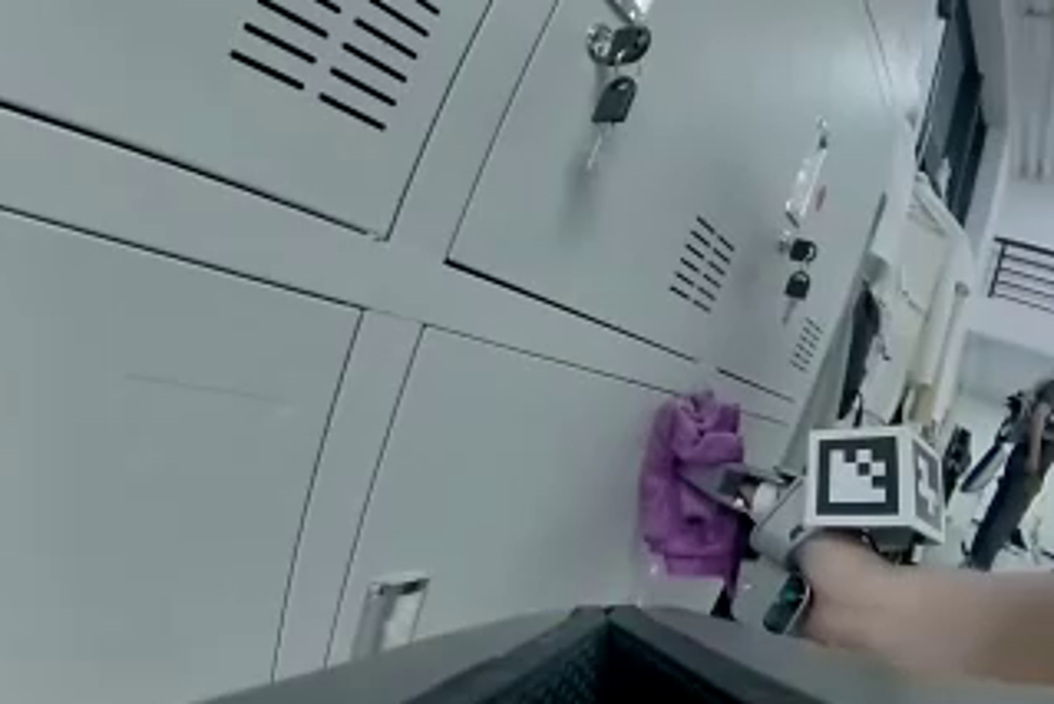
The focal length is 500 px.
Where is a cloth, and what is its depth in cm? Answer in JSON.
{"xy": [692, 537], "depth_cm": 39.8}
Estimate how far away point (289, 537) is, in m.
0.21
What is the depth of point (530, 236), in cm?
25.6
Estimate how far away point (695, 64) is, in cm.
29.9
